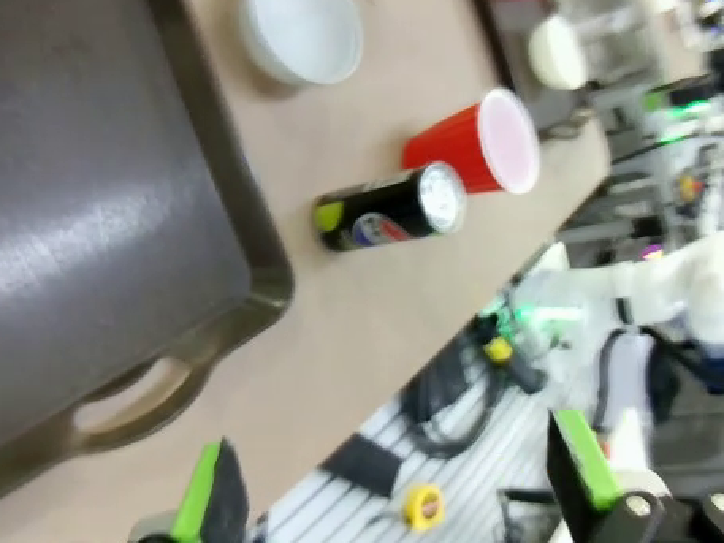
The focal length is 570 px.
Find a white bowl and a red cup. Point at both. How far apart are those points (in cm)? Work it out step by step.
White bowl: pixel (300, 21), depth: about 48.9 cm
Red cup: pixel (487, 143), depth: about 51.9 cm
Gap in the image plane: about 20.1 cm
Depth gap = 51.9 - 48.9 = 3.0 cm
Total distance = sqrt(gap in the image plane^2 + depth gap^2) = sqrt(20.1^2 + 3.0^2) = 20.3 cm
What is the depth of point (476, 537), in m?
0.889
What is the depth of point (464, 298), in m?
0.672
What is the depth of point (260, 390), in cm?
43.0
